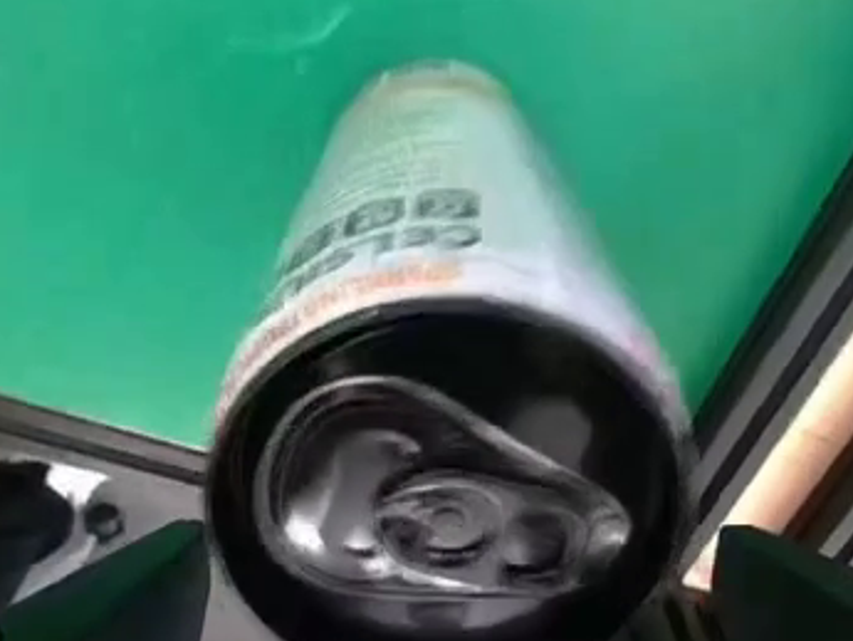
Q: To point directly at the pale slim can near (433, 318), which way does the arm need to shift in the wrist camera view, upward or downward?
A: up
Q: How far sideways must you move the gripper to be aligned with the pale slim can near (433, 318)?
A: left 6mm
